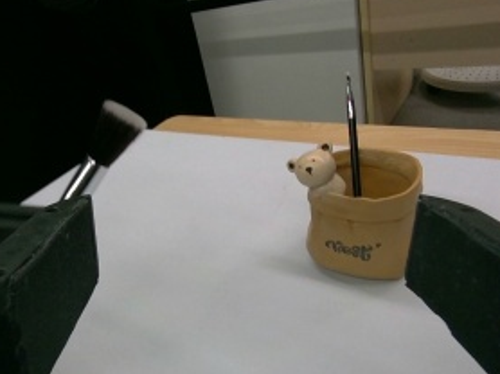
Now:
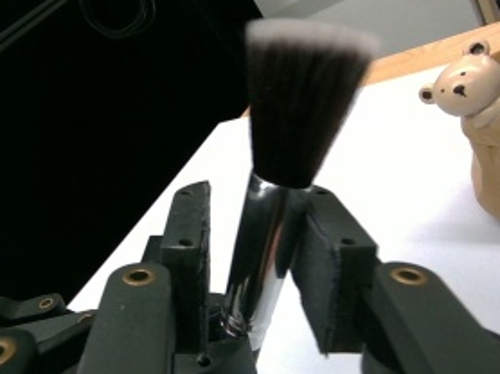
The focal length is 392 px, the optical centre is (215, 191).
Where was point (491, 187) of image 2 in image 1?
[315, 239]
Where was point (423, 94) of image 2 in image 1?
[289, 164]
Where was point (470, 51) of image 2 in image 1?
[321, 147]
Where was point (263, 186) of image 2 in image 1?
moved
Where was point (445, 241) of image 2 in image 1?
[279, 270]
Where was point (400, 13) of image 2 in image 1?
[309, 83]
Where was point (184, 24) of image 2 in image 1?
[122, 19]
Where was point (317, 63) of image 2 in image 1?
moved
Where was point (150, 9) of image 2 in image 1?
out of view
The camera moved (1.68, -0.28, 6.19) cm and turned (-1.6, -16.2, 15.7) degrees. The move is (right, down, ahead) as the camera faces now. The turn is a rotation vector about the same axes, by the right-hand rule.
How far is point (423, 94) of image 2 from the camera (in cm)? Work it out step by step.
In image 1: (289, 164)
Lens distortion: small
With the camera's turn undone = (289, 164) rotated by (1.6, 16.2, -15.7) degrees = (399, 113)
Disparity in x = 399 - 423 = -24 px
Pixels from centre = 399 - 215 = 184 px
Depth = (focal length * move right - pixels from centre * move ahead) / disparity = (392 * 1.68 - 184 * 6.19) / (-24) = (658.56 - 1138.96) / (-24) = -480.4 / (-24) = 20.0 cm
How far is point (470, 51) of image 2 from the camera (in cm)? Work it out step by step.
In image 1: (321, 147)
Lens distortion: small
With the camera's turn undone = (321, 147) rotated by (1.6, 16.2, -15.7) degrees = (432, 83)
Disparity in x = 432 - 470 = -38 px
Pixels from centre = 432 - 215 = 217 px
Depth = (focal length * move right - pixels from centre * move ahead) / disparity = (392 * 1.68 - 217 * 6.19) / (-38) = (658.56 - 1343.23) / (-38) = -684.67 / (-38) = 18.0 cm
